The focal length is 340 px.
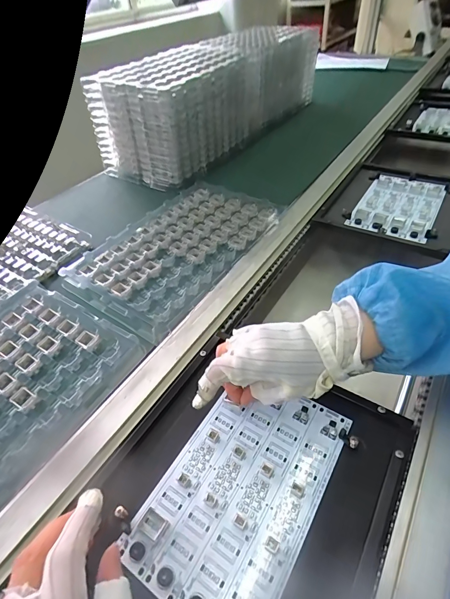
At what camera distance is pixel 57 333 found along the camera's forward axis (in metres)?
0.420

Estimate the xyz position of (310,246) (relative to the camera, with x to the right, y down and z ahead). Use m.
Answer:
(0.172, -0.107, 0.681)

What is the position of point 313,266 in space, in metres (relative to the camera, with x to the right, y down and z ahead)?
(0.177, -0.066, 0.671)

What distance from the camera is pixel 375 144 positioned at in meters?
0.900

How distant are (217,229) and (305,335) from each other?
1.027ft

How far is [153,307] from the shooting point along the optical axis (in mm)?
450

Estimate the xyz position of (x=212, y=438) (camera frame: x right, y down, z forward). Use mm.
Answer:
(-12, 139, 336)

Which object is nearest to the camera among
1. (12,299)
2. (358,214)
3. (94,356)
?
(94,356)

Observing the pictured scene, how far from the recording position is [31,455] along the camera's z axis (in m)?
0.328

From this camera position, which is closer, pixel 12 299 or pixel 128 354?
pixel 128 354

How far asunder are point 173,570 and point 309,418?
17.6 centimetres

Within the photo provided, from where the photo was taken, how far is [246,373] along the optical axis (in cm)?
29.2

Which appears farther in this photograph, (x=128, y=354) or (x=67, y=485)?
(x=128, y=354)

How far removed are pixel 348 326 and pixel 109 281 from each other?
0.331 metres

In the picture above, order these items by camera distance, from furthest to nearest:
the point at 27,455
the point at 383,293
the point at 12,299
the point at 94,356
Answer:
the point at 12,299 > the point at 94,356 > the point at 27,455 > the point at 383,293

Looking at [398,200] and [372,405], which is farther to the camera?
[398,200]

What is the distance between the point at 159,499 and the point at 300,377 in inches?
6.58

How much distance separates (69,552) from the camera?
19.9cm

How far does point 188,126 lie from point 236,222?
23.7cm

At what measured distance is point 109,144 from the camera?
0.709 metres

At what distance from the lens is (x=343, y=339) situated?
0.946 ft

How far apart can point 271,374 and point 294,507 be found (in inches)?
4.59

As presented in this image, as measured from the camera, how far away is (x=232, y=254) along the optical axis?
20.15 inches
